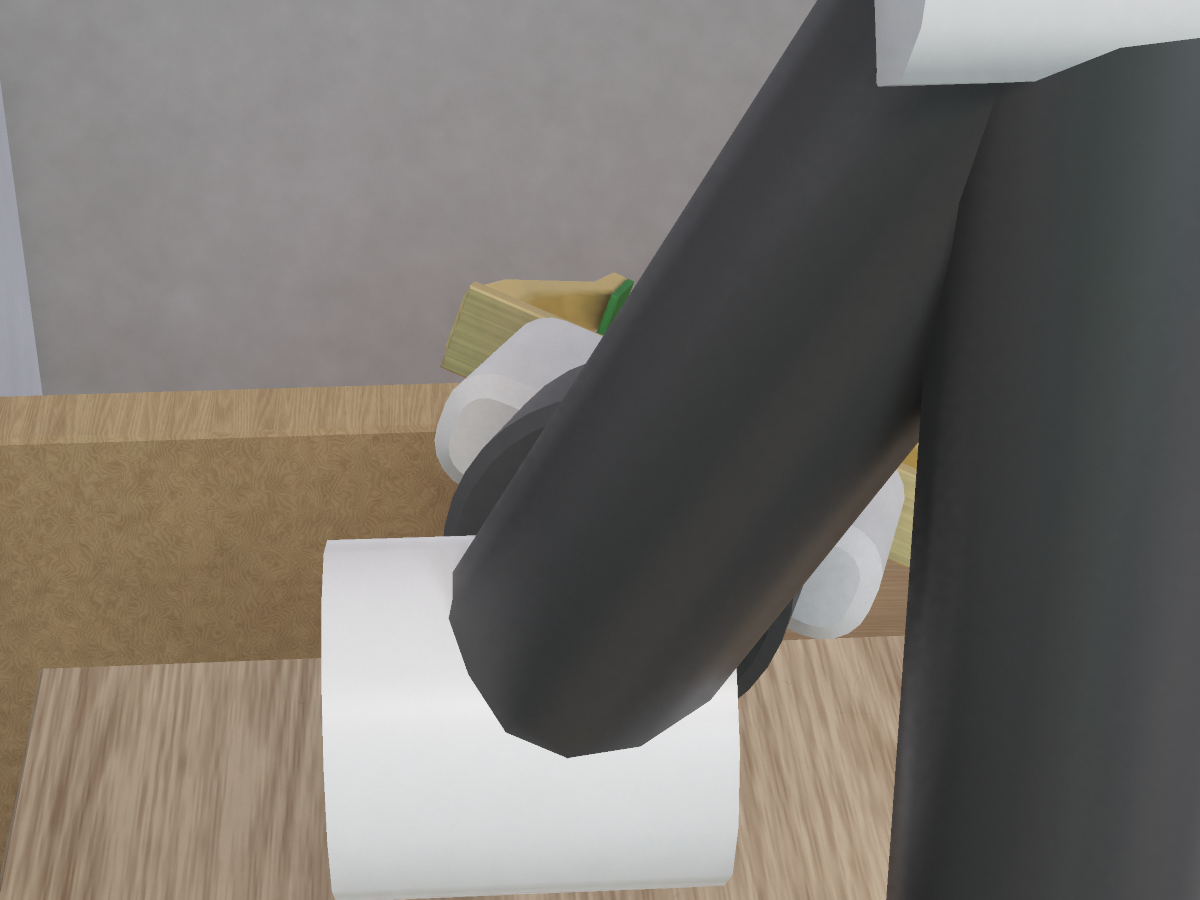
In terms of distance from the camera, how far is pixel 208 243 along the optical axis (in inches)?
99.29

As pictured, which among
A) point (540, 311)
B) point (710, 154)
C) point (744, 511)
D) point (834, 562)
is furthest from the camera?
point (710, 154)

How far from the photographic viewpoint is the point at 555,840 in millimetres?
352

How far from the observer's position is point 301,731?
101.6cm

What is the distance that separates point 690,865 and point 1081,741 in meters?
0.089

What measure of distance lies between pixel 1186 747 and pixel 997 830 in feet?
0.084

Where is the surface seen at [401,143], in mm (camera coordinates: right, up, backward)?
(-207, 319, -2462)

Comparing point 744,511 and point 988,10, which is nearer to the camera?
point 988,10

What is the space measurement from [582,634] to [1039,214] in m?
0.100

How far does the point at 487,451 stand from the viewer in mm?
441

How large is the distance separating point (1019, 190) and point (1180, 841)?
90mm

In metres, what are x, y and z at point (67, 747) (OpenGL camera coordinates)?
(-0.227, -0.127, -1.005)

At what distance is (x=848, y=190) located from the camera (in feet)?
0.905

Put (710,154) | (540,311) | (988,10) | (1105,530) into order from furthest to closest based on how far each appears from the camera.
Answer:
(710,154)
(540,311)
(1105,530)
(988,10)

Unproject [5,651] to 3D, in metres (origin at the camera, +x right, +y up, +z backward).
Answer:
(-0.448, -0.152, -1.779)

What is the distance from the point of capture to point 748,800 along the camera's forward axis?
0.982m

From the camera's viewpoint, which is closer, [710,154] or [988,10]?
[988,10]

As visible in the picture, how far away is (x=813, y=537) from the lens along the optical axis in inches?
12.43

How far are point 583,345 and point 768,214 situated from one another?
0.776 feet

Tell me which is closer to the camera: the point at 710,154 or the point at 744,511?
the point at 744,511

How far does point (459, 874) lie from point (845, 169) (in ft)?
0.446

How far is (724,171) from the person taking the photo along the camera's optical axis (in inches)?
11.63

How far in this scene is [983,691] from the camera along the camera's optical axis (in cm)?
29.0
